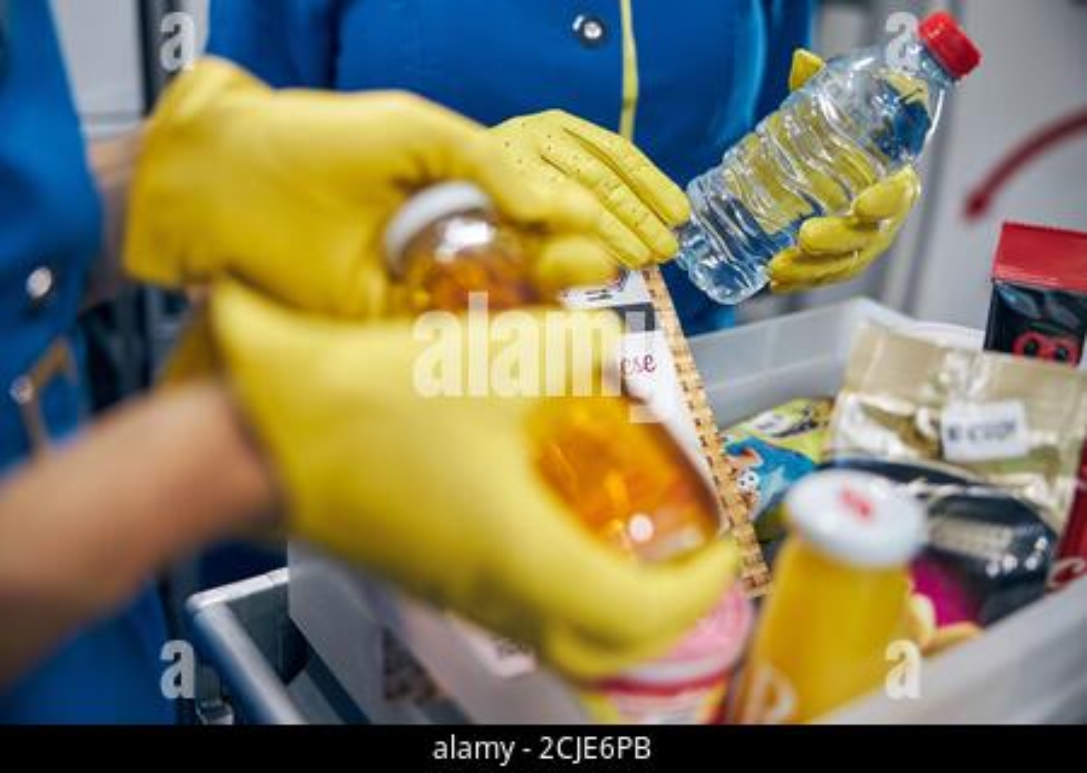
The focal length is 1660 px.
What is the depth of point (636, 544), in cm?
63.3
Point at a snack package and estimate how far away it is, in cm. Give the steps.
Location: (776, 457)
Opposite edges: (757, 535), (803, 399)
Apparent size = √((803 − 757)² + (535 − 399)²) = 144 px
Actual size ≈ 6.9 cm
Distance = focal length × actual size ÷ apparent size = 1660 × 6.9 ÷ 144 = 79.5 cm
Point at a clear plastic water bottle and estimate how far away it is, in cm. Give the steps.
Location: (820, 155)
Opposite edges: (687, 269), (962, 32)
Apparent size = √((962 − 687)² + (269 − 32)²) = 363 px
Actual size ≈ 20.0 cm
Distance = focal length × actual size ÷ apparent size = 1660 × 20.0 ÷ 363 = 91.5 cm
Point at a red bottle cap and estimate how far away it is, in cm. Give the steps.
Location: (950, 44)
Opposite edges: (928, 18), (972, 71)
Apparent size = √((972 − 928)² + (71 − 18)²) = 69 px
Actual size ≈ 3.1 cm
Distance = focal length × actual size ÷ apparent size = 1660 × 3.1 ÷ 69 = 74.6 cm
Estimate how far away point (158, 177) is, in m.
0.601
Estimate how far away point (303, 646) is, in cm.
72.2
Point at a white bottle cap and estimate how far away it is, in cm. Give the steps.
Location: (856, 518)
Opposite edges: (786, 498), (923, 537)
Apparent size = √((923 − 786)² + (537 − 498)²) = 142 px
Actual size ≈ 5.0 cm
Distance = focal length × actual size ÷ apparent size = 1660 × 5.0 ÷ 142 = 58.5 cm
